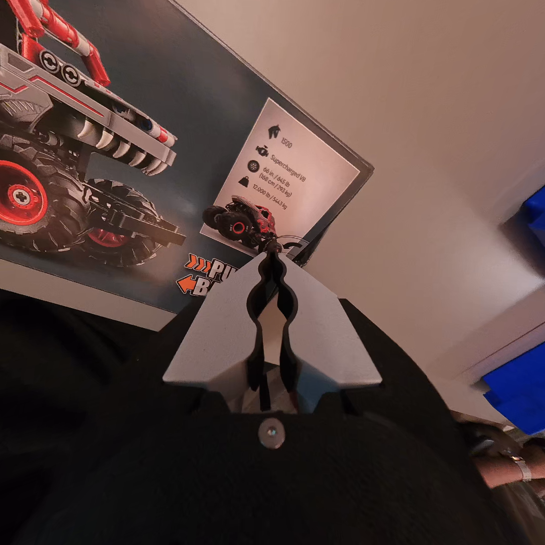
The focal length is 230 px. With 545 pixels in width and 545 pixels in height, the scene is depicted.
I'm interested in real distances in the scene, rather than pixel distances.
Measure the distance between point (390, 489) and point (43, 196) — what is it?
0.546ft

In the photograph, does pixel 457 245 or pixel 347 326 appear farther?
pixel 457 245

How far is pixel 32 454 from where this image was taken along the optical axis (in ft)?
0.72

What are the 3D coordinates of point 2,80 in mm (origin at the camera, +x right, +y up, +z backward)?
(-101, 72, -86)

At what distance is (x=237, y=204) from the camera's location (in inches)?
4.91

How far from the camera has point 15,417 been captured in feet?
0.78

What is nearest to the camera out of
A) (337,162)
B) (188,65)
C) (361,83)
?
(188,65)

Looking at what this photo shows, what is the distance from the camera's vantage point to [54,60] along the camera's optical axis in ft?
0.28

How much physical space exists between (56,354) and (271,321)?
0.26m

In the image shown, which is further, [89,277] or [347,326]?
[89,277]

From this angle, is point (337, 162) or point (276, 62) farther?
point (276, 62)

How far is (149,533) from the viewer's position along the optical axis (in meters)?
0.04

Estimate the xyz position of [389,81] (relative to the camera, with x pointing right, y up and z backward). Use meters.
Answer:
(0.086, 0.140, -0.170)

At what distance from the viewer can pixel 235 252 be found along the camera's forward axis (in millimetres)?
141

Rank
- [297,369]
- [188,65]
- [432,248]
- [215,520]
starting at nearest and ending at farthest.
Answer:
[215,520] < [297,369] < [188,65] < [432,248]

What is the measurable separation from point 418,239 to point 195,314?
256 millimetres

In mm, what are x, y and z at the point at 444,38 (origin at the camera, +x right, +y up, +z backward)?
(118, 161, -159)

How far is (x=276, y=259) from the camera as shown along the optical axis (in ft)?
0.41

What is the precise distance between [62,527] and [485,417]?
0.85m

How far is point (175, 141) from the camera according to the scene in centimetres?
10.4

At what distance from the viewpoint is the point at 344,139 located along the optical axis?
0.19 metres

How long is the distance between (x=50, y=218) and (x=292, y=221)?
4.91 inches

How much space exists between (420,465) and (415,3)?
0.795ft
